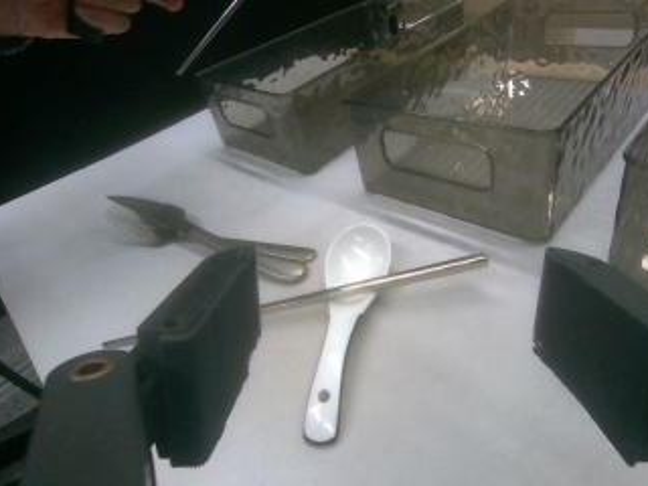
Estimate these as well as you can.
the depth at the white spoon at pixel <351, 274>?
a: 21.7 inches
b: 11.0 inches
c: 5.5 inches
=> b
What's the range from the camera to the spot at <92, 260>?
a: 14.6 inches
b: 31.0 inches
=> a
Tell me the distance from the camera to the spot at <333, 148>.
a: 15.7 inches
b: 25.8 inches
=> a
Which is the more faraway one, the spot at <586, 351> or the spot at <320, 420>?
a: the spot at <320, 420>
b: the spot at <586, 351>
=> a
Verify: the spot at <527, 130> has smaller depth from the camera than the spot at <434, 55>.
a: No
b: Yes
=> b
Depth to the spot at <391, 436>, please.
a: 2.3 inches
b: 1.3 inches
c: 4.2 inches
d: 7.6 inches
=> d
